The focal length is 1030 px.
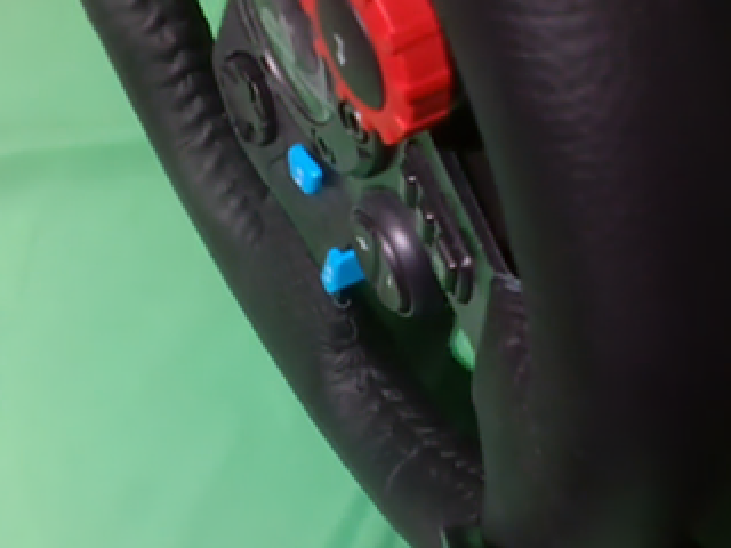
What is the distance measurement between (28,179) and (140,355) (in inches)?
3.55

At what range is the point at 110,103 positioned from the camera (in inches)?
16.46

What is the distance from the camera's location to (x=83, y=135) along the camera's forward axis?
0.42 m

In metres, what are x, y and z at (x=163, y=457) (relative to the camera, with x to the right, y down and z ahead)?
(-0.077, 0.070, 0.394)

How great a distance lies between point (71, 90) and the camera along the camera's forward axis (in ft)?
1.40

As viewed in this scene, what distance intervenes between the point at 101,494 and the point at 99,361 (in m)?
0.05

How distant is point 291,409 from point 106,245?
104 millimetres

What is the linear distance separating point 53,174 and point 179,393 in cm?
10.7

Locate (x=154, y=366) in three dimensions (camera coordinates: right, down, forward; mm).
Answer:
(-82, 36, 400)

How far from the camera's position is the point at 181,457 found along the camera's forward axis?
1.285 ft

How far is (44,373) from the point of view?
41.8 centimetres

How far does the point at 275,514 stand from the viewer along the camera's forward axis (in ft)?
1.23

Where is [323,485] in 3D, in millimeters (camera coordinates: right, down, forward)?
(-15, 76, 369)

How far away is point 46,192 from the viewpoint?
42.6 centimetres

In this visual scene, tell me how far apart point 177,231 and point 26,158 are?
0.08m

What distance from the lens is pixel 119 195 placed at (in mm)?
414

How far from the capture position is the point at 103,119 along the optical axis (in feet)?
1.37

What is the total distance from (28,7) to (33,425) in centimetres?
17.4
